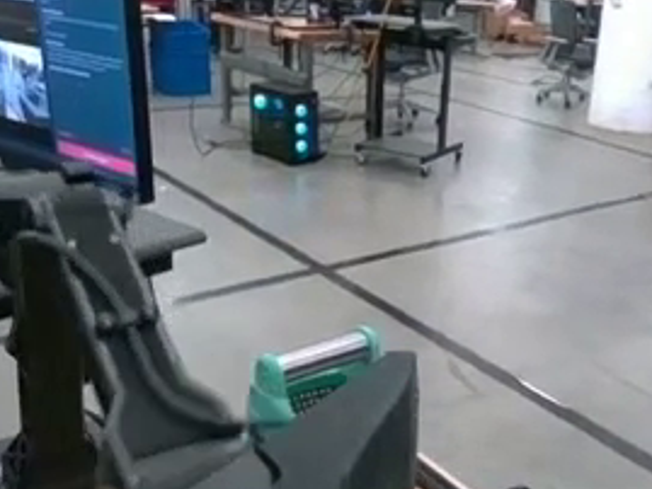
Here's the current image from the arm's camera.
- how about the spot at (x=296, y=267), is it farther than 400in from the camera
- no
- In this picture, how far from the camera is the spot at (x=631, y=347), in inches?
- 124.9in
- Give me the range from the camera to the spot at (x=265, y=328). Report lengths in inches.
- 133.8in
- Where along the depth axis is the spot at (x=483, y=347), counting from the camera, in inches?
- 126.0in
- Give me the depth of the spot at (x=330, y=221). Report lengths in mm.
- 4627mm
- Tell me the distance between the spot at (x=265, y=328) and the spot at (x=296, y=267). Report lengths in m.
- 0.628m
